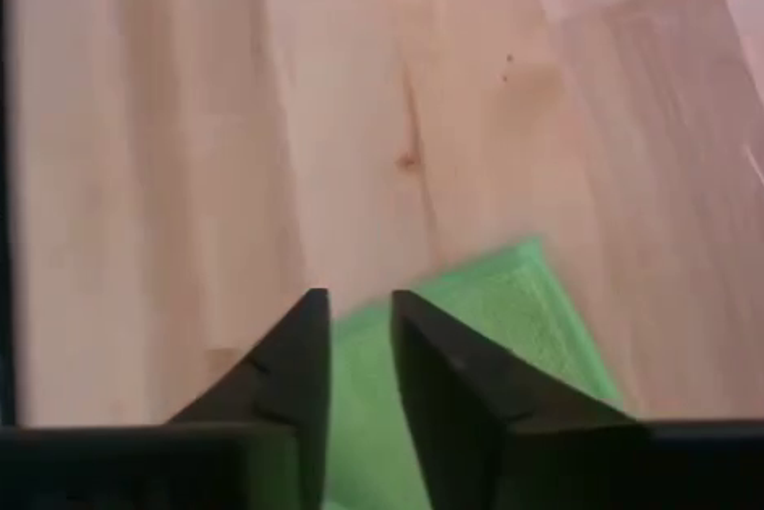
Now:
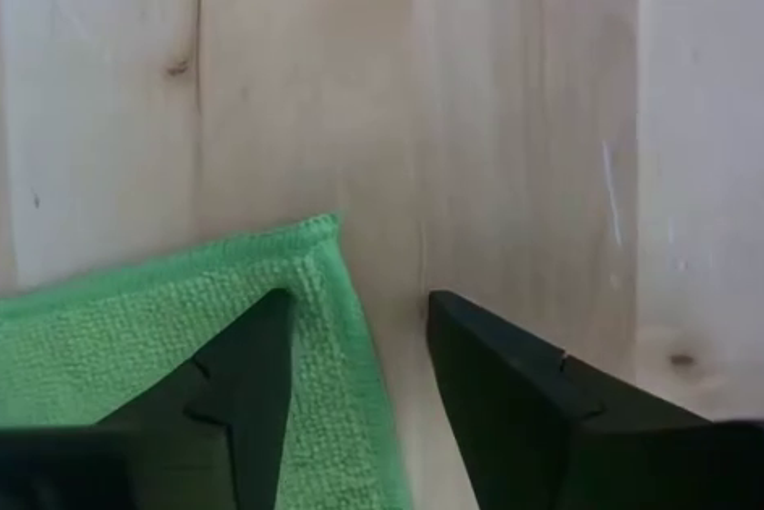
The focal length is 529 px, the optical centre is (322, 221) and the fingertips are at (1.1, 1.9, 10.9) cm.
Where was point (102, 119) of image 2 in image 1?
[362, 202]
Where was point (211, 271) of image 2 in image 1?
[455, 288]
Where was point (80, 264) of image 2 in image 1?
[360, 300]
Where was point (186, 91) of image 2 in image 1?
[416, 176]
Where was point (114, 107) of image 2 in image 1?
[369, 194]
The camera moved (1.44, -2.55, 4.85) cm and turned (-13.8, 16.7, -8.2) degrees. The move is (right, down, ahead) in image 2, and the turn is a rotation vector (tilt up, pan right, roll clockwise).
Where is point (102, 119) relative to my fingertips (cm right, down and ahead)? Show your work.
Same point in image 1: (362, 202)
Lens distortion: small
Corrected for the turn = (362, 202) rotated by (13.8, -16.7, 8.2) degrees = (216, 63)
Parallax in x = 216 − 102 = 114 px
Pixels from centre = 216 − 322 = -106 px
Depth = (focal length × move right − pixels from centre × move ahead) / parallax = (529 × 1.44 − (-106) × 4.85) / 114 = (761.76 − (-514.1)) / 114 = 1275.86 / 114 = 11.2 cm
Right of the camera = (x − centre x) × depth / focal length = (102 − 322) × 11.2 / 529 = -4.7 cm
Down from the camera = (y − centre y) × depth / focal length = (119 − 221) × 11.2 / 529 = -2.2 cm
Offset = (right, down, depth) − fingertips = (-4.7, -2.2, 11.2) − (1.1, 1.9, 10.9) = (-5.8, -4.1, 0.3) cm
Between the fingers? no
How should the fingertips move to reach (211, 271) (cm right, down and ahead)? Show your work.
Same point in image 1: (455, 288)
Lens distortion: small
Corrected for the turn = (455, 288) rotated by (13.8, -16.7, 8.2) degrees = (296, 166)
Parallax in y = 166 − 271 = -105 px
Pixels from centre = 166 − 221 = -55 px
Depth = (focal length × move down − pixels from centre × move ahead) / parallax = (529 × (-2.55) − (-55) × 4.85) / (-105) = (-1348.95 − (-266.75)) / (-105) = -1082.2 / (-105) = 10.3 cm
Right of the camera = (x − centre x) × depth / focal length = (211 − 322) × 10.3 / 529 = -2.2 cm
Down from the camera = (y − centre y) × depth / focal length = (271 − 221) × 10.3 / 529 = 1.0 cm
Offset = (right, down, depth) − fingertips = (-2.2, 1.0, 10.3) − (1.1, 1.9, 10.9) = (-3.3, -0.9, -0.6) cm
Between the fingers? maybe
